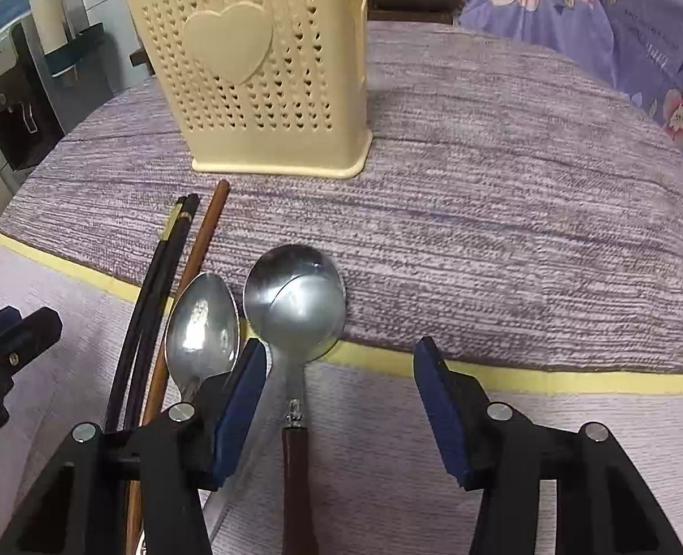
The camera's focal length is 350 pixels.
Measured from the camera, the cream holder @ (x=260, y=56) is 0.156 m away.
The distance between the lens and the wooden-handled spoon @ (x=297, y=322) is 0.146 m.
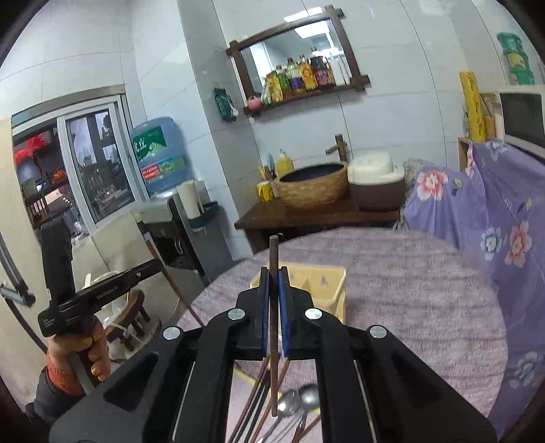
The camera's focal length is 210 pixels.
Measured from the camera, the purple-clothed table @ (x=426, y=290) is 0.347 m away.
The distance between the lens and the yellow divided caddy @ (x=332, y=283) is 0.319 m.
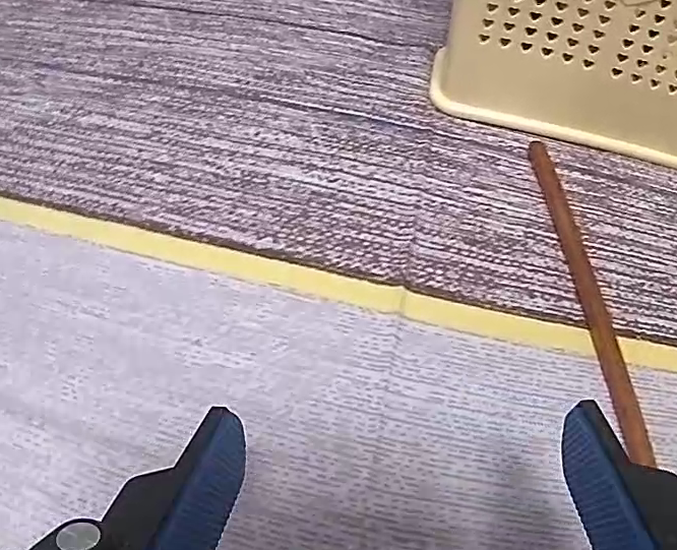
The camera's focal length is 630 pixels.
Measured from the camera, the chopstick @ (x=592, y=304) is 0.188 m away.
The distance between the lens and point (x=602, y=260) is 0.207 m.
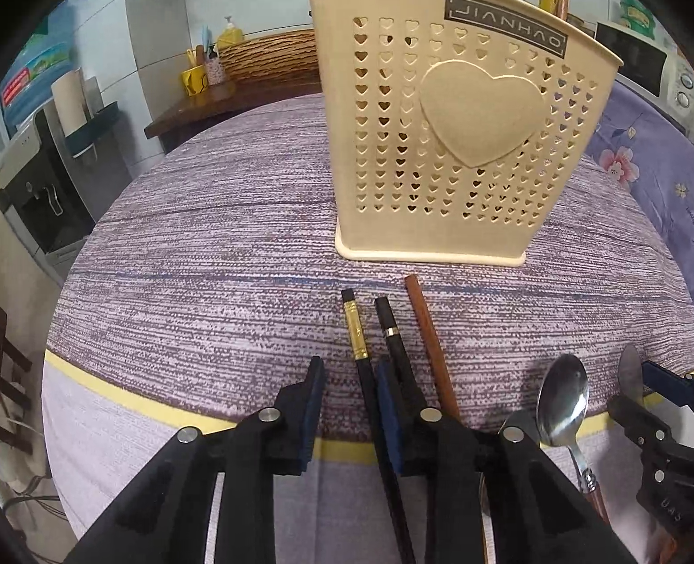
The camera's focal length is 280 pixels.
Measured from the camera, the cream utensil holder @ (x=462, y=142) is 0.100 m away.
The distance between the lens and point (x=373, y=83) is 0.084 m.
